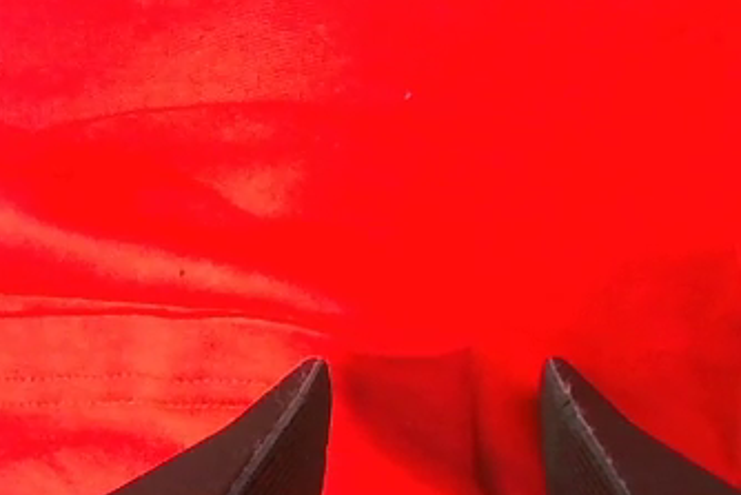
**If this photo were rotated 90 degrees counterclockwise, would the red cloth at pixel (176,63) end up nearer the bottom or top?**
bottom

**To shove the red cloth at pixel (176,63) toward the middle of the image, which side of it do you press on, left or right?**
left

